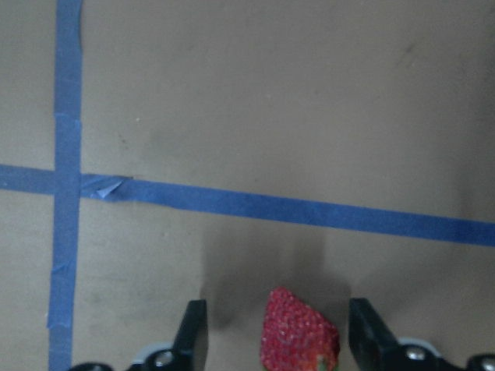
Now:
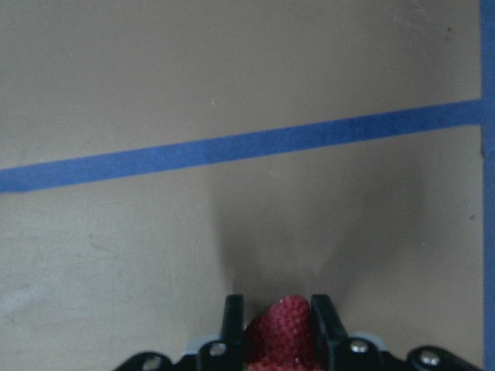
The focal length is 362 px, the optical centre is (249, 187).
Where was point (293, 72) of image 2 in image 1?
[467, 169]
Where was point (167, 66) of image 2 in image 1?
[353, 132]
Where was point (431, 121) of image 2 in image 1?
out of view
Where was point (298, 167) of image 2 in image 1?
[440, 256]
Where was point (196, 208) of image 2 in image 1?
[332, 267]
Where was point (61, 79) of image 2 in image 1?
[251, 118]
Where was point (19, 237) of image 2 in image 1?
[161, 249]
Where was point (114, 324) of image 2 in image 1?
[218, 351]
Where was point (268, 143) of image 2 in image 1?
[420, 226]
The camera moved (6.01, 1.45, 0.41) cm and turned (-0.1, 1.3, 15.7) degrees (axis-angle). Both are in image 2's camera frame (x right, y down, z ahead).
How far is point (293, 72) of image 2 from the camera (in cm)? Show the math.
Match in image 1: (467, 169)
Lens distortion: small
Corrected for the turn = (467, 169) rotated by (0.1, -1.3, -15.7) degrees = (443, 112)
Shift in x = 443 − 293 = 150 px
Pixels from centre = 443 − 249 = 194 px
Depth = (focal length × move right − pixels from centre × move ahead) / shift = (362 × 6.01 − 194 × 0.41) / 150 = (2175.62 − 79.54) / 150 = 2096.08 / 150 = 14.0 cm
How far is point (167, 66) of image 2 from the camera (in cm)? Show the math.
Match in image 1: (353, 132)
Lens distortion: small
Corrected for the turn = (353, 132) rotated by (0.1, -1.3, -15.7) degrees = (326, 107)
Shift in x = 326 − 167 = 159 px
Pixels from centre = 326 − 249 = 77 px
Depth = (focal length × move right − pixels from centre × move ahead) / shift = (362 × 6.01 − 77 × 0.41) / 159 = (2175.62 − 31.57) / 159 = 2144.05 / 159 = 13.5 cm
